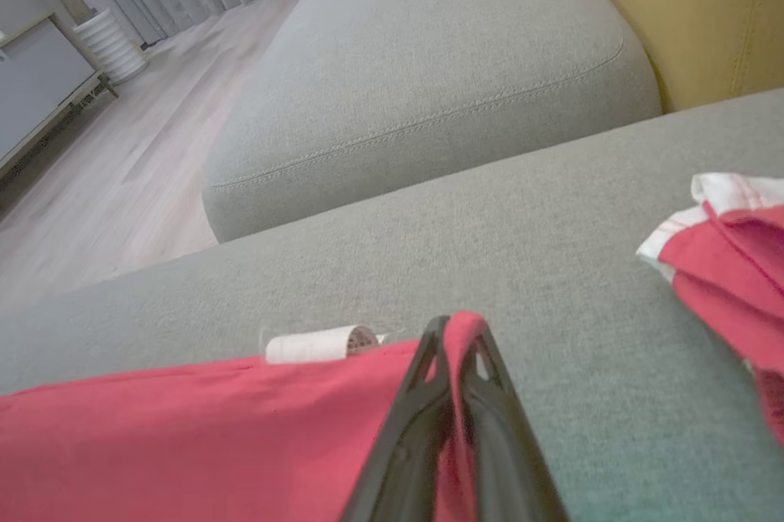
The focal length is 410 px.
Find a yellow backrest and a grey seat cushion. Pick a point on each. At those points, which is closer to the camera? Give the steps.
Yellow backrest: pixel (750, 25), depth: about 31.8 cm
Grey seat cushion: pixel (445, 65), depth: about 44.1 cm
Compare the depths: 31.8 < 44.1
Answer: yellow backrest
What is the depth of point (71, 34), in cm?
219.6
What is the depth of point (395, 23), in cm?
53.1
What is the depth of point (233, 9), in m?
2.969
